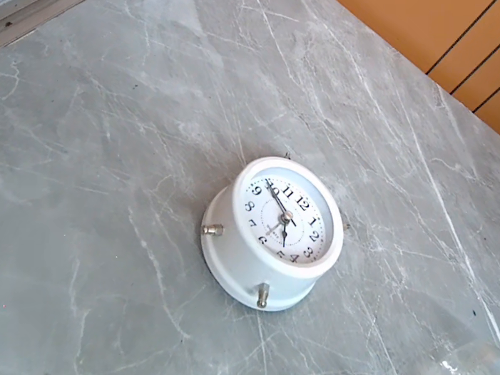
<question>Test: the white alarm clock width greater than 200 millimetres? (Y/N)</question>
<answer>N</answer>
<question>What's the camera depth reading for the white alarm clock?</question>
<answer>305 millimetres</answer>
